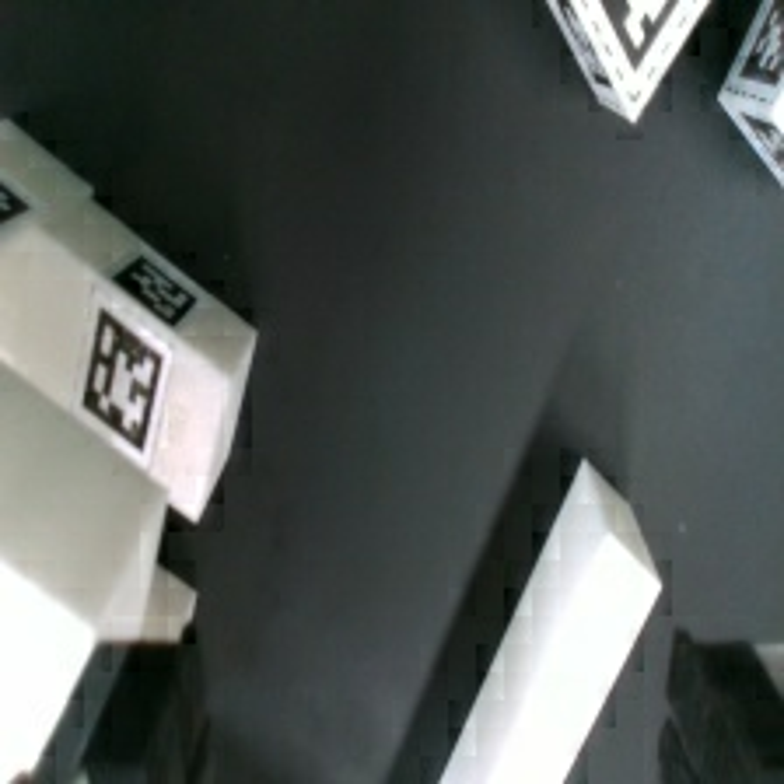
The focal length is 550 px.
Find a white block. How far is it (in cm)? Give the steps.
Position in the image: (593, 582)
Edge pixels: (514, 622), (619, 670)
Size in pixels = √((619 - 514)² + (670 - 622)²) = 115 px
Actual size ≈ 3.9 cm
Distance = focal length · actual size / size in pixels = 550 · 3.9 / 115 = 18.7 cm
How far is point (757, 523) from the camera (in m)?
0.20
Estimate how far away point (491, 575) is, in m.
0.21
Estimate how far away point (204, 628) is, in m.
0.22
